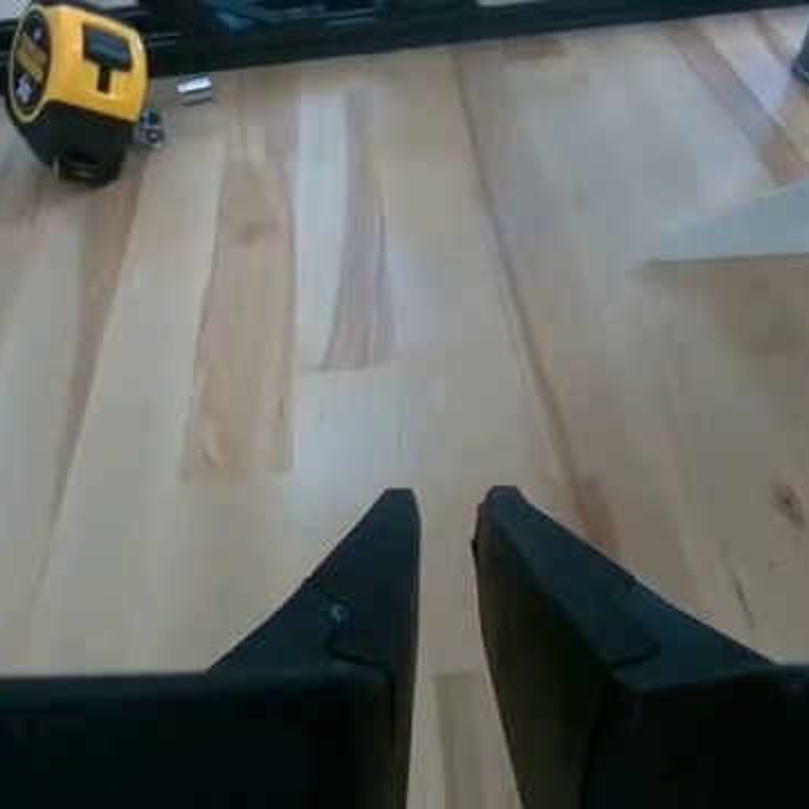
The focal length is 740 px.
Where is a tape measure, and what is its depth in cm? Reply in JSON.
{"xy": [77, 57], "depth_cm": 36.3}
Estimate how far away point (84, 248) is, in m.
0.370
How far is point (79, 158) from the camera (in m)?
0.388
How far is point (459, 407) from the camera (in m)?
0.287
